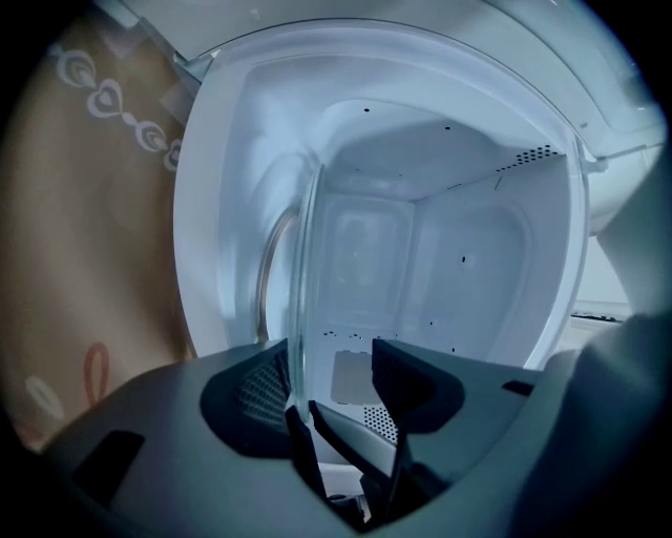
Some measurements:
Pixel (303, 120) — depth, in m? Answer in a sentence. Pixel (303, 120) lies at roughly 0.081 m from the camera.
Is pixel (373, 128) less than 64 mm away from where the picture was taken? no
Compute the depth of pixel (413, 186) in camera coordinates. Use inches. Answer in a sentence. Pixel (413, 186) has a depth from the camera of 8.5 in.
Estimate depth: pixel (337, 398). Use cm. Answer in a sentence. Pixel (337, 398) is at a depth of 17.2 cm.
